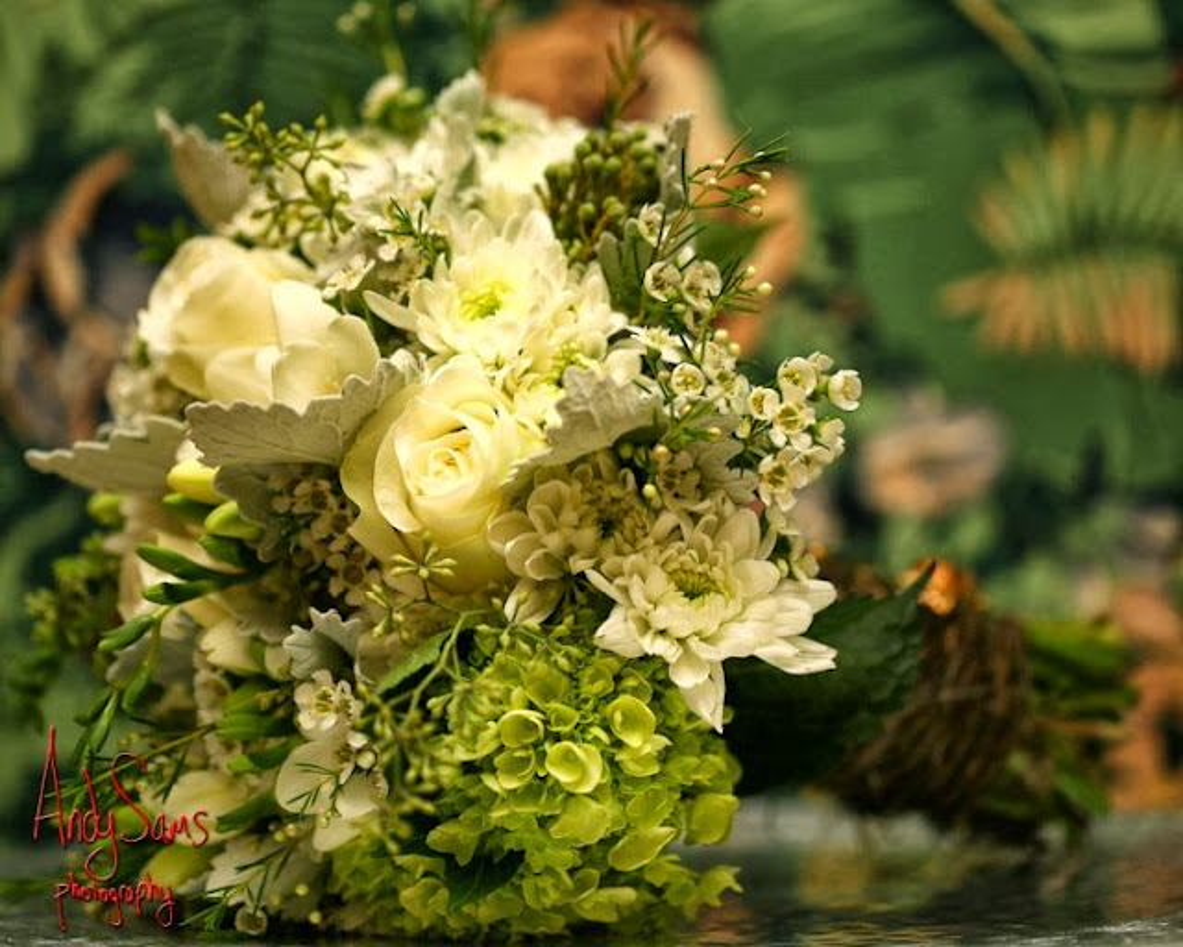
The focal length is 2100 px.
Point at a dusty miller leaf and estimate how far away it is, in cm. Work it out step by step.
Position in the image: (292, 424)
Endpoints: (198, 448), (416, 372)
Size in the image = sqrt((416 - 198)**2 + (448 - 372)**2) = 231 px
Real size ~ 6.3 cm
Distance from the camera = focal length * real size / size in the image = 2100 * 6.3 / 231 = 57.3 cm
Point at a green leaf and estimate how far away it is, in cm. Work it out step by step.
Position in the image: (825, 694)
Endpoints: (740, 783), (925, 579)
Size in the image = sqrt((925 - 740)**2 + (783 - 579)**2) = 275 px
Real size ~ 8.3 cm
Distance from the camera = focal length * real size / size in the image = 2100 * 8.3 / 275 = 63.4 cm
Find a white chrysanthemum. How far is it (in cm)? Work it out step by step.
Position in the image: (710, 607)
Endpoints: (590, 578), (832, 650)
Size in the image = sqrt((832 - 590)**2 + (650 - 578)**2) = 252 px
Real size ~ 6.9 cm
Distance from the camera = focal length * real size / size in the image = 2100 * 6.9 / 252 = 57.5 cm
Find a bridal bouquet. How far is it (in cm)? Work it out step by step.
Position in the image: (446, 528)
Endpoints: (372, 927), (520, 106)
Size in the image = sqrt((520 - 372)**2 + (927 - 106)**2) = 834 px
Real size ~ 23.6 cm
Distance from the camera = focal length * real size / size in the image = 2100 * 23.6 / 834 = 59.4 cm
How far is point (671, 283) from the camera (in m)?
0.594
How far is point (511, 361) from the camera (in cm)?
59.3
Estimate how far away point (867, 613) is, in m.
0.638
